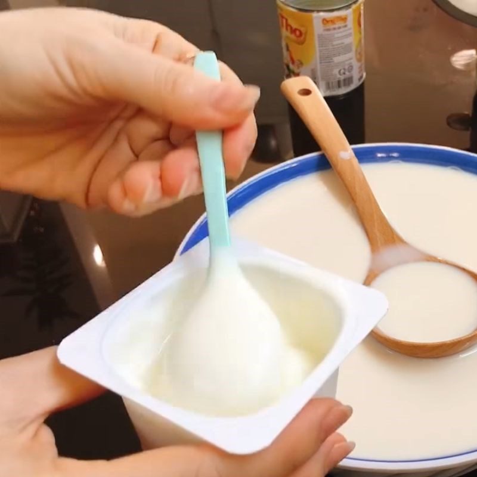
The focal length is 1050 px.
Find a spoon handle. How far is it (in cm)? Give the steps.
Location: (213, 167)
Opposite edges: (204, 51), (219, 246)
Size in the image = sqrt((219 - 204)**2 + (246 - 51)**2) = 196 px
Actual size ~ 6.8 cm
Depth = focal length * actual size / size in the image = 1050 * 6.8 / 196 = 36.4 cm
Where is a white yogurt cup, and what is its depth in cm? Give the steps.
Location: (189, 424)
Opposite edges: (65, 365), (384, 312)
Size in the image = sqrt((384 - 65)**2 + (365 - 312)**2) = 323 px
Actual size ~ 10.1 cm
Depth = focal length * actual size / size in the image = 1050 * 10.1 / 323 = 32.8 cm
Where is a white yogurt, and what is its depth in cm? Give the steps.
Location: (227, 344)
Opposite edges: (112, 364), (340, 319)
Size in the image = sqrt((340 - 112)**2 + (364 - 319)**2) = 232 px
Actual size ~ 7.7 cm
Depth = focal length * actual size / size in the image = 1050 * 7.7 / 232 = 34.8 cm
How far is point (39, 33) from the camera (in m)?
0.41
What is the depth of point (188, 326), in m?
0.35
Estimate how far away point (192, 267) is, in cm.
36.3
